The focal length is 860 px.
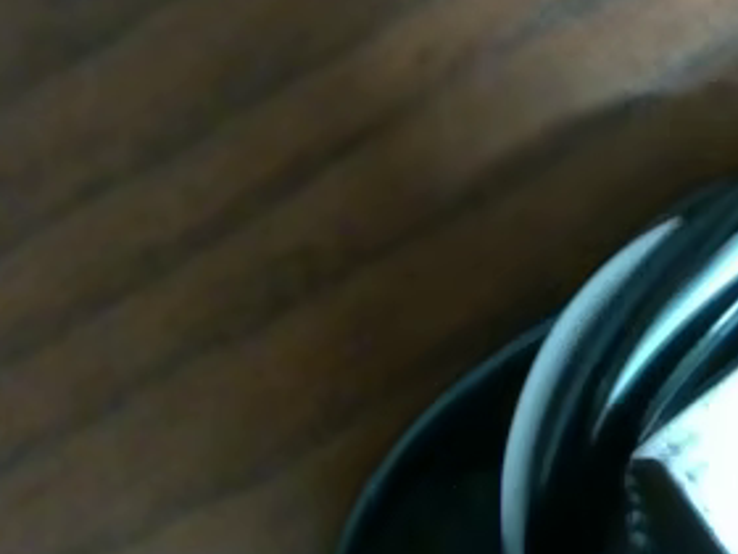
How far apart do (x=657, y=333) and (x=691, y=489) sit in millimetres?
26

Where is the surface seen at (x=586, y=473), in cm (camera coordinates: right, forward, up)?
(2.2, 8.4, -2.0)

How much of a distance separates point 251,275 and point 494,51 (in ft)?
0.116

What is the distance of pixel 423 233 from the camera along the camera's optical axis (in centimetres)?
9.3

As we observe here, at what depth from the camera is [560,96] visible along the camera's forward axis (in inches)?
3.46

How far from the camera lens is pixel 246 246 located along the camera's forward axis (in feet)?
0.314

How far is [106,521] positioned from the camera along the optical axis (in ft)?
0.347

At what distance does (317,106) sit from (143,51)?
18 millimetres

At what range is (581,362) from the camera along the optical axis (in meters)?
0.085

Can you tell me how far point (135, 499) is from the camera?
0.105 meters

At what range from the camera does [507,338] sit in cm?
9.5

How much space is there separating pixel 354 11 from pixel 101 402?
5.1cm

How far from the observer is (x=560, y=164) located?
0.090 meters

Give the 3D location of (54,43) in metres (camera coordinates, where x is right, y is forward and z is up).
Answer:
(-0.031, 0.093, 0.024)

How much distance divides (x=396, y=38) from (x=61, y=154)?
3.7cm

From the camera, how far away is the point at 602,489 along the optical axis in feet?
0.277

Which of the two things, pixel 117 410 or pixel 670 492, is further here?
pixel 117 410

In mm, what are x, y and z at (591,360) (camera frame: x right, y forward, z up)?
(22, 84, -8)

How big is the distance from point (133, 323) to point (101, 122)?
2.2 centimetres
